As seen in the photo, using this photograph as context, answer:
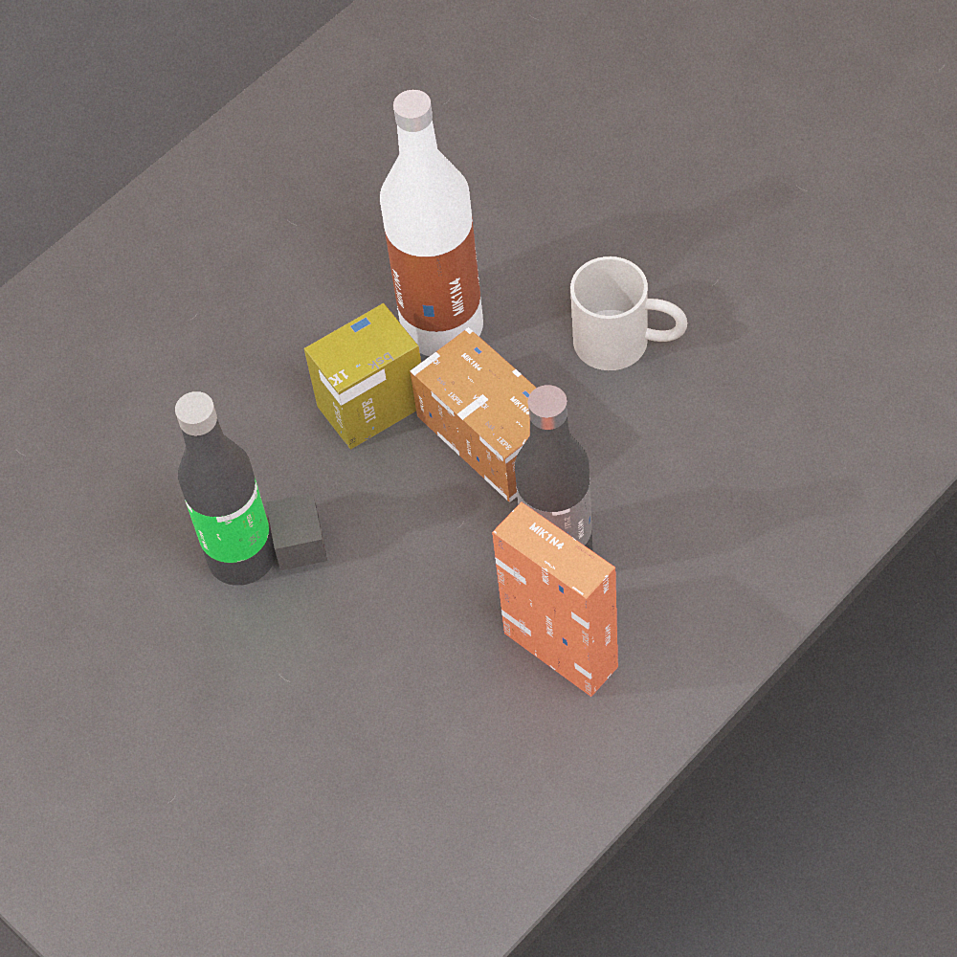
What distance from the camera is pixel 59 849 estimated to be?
5.790ft

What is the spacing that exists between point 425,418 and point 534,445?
0.812 ft

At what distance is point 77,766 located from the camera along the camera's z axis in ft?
5.914

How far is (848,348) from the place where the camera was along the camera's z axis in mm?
1970

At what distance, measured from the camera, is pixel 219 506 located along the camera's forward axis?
1772mm

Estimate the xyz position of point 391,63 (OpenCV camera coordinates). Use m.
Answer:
(-0.086, -0.414, 2.187)

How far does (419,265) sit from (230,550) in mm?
293

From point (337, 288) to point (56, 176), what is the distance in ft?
3.442

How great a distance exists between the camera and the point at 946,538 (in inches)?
101.71

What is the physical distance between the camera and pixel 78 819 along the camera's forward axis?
177.7 centimetres

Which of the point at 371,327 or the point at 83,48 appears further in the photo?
the point at 83,48

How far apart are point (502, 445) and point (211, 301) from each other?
14.11 inches

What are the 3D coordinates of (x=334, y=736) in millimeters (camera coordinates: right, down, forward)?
(-118, 212, 1802)

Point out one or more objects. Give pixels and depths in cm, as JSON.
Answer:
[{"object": "mug", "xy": [615, 314], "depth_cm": 200.2}, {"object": "bottle", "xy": [222, 496], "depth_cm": 176.3}]

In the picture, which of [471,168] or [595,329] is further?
[471,168]

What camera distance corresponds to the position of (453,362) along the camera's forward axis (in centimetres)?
190.2

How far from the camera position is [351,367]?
1.882 meters
